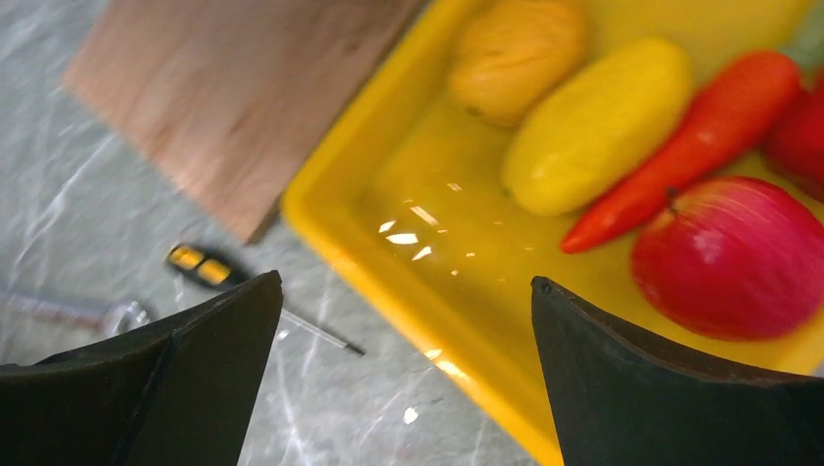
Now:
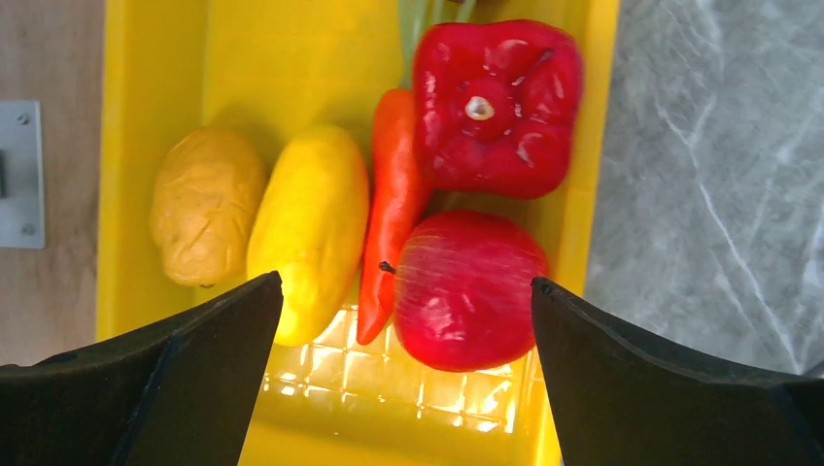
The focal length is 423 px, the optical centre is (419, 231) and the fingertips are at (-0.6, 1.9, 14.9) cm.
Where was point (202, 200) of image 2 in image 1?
[543, 35]
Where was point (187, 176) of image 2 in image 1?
[543, 6]
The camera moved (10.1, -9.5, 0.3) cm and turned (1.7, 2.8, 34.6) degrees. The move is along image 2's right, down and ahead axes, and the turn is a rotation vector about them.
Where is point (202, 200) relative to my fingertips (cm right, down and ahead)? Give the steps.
Same point in image 1: (543, 35)
Lens distortion: small
With the camera's turn undone = (543, 35) rotated by (-1.7, -2.8, -34.6) degrees = (394, 22)
Disparity in x = 394 − 202 = 192 px
Pixels from centre = 394 − 419 = -25 px
Depth = (focal length × move right − pixels from centre × move ahead) ÷ disparity = (423 × 10.1 − (-25) × 0.3) ÷ 192 = (4272.3 − (-7.5)) ÷ 192 = 4279.8 ÷ 192 = 22.3 cm
Right of the camera = (x − centre x) × depth ÷ focal length = (202 − 419) × 22.3 ÷ 423 = -11.4 cm
Down from the camera = (y − centre y) × depth ÷ focal length = (200 − 231) × 22.3 ÷ 423 = -1.6 cm
From the fingertips = (right, down, depth) − fingertips = (-11.4, -1.6, 22.3) − (-0.6, 1.9, 14.9) = (-10.8, -3.5, 7.4) cm
Would the fingertips close on that exact spot? no
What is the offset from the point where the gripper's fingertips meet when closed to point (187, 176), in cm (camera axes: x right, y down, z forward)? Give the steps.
Same point in image 1: (543, 6)
Lens distortion: small
With the camera's turn undone = (543, 6) rotated by (-1.7, -2.8, -34.6) degrees = (378, -2)
Disparity in x = 378 − 187 = 191 px
Pixels from centre = 378 − 419 = -41 px
Depth = (focal length × move right − pixels from centre × move ahead) ÷ disparity = (423 × 10.1 − (-41) × 0.3) ÷ 191 = (4272.3 − (-12.3)) ÷ 191 = 4284.6 ÷ 191 = 22.4 cm
Right of the camera = (x − centre x) × depth ÷ focal length = (187 − 419) × 22.4 ÷ 423 = -12.3 cm
Down from the camera = (y − centre y) × depth ÷ focal length = (176 − 231) × 22.4 ÷ 423 = -2.9 cm
From the fingertips = (right, down, depth) − fingertips = (-12.3, -2.9, 22.4) − (-0.6, 1.9, 14.9) = (-11.7, -4.8, 7.5) cm
Would the fingertips close on that exact spot? no
